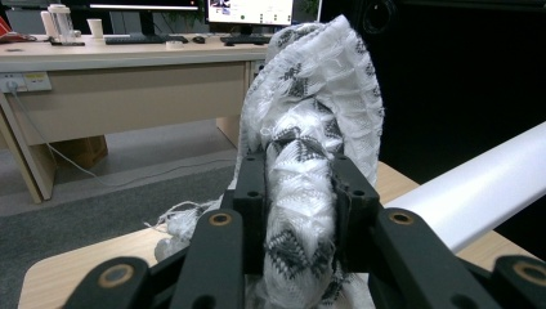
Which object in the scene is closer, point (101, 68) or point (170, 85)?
point (101, 68)

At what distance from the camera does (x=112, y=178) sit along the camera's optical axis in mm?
1685

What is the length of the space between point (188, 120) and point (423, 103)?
4.108ft

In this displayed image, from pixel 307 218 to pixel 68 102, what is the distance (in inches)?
63.23

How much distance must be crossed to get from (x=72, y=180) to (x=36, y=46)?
2.454 ft

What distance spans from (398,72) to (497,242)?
3.356 ft

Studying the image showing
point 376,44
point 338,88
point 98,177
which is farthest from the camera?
point 98,177

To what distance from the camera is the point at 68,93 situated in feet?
4.273

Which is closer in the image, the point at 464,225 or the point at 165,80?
the point at 464,225

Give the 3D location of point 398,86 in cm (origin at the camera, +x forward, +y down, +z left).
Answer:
(138.6, -33.8, -63.5)

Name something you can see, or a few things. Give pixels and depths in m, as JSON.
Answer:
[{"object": "patterned cloth", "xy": [309, 110], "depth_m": 0.114}]

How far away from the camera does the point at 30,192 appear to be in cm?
153.7

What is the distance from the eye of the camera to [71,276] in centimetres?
42.9

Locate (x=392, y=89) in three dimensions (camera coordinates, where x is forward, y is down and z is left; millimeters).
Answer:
(1419, -333, -617)

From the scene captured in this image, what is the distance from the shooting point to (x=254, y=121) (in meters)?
0.115

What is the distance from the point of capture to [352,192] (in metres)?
0.078

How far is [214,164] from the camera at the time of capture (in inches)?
74.59

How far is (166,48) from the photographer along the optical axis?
1.461m
